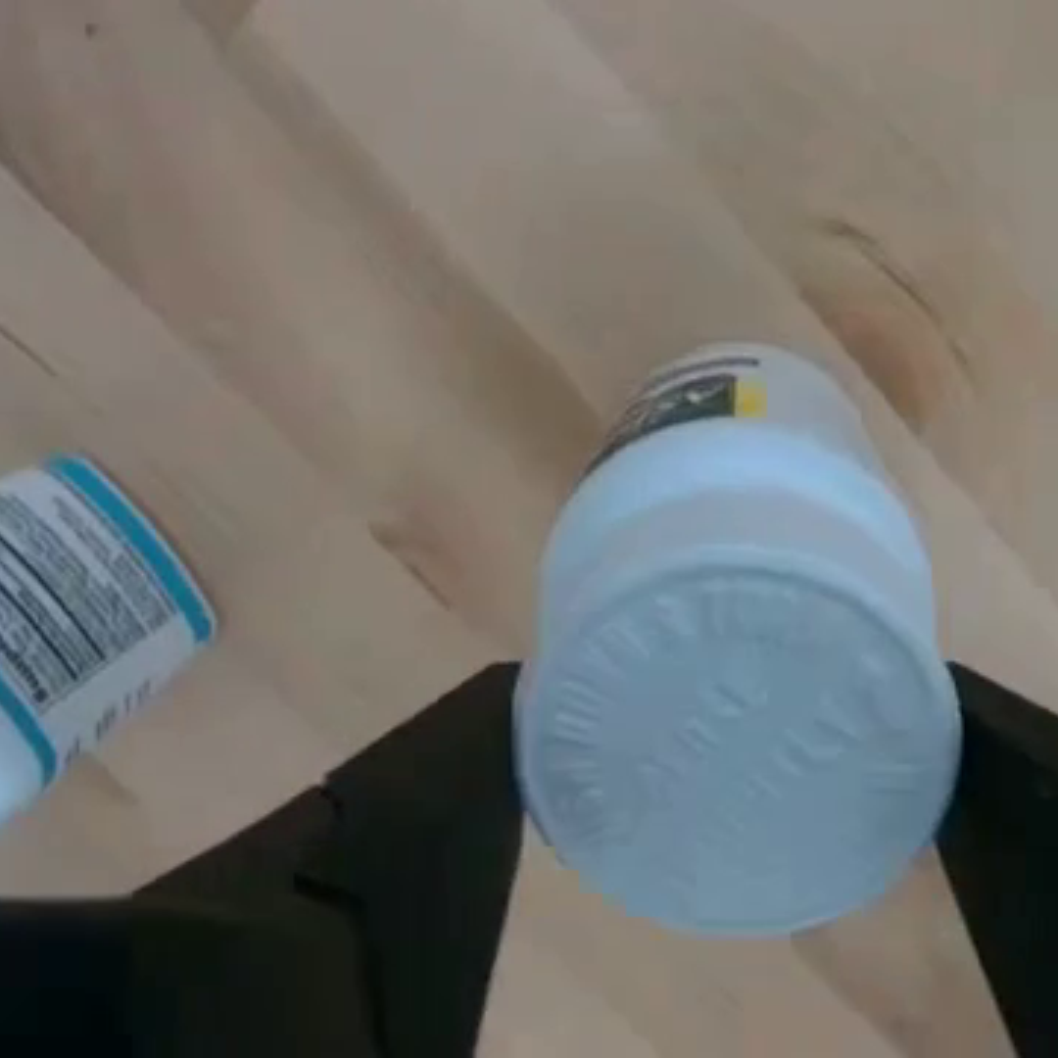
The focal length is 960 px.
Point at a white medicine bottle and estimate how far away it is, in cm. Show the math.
Pixel: (739, 721)
Edge pixels: (536, 640), (936, 640)
Span in pixels = 936 - 536 = 400 px
Physical span ≈ 3.6 cm
Distance = focal length · physical span / span in pixels = 960 · 3.6 / 400 = 8.6 cm
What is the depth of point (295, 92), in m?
0.16
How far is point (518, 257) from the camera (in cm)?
16.7
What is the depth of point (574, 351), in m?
0.17
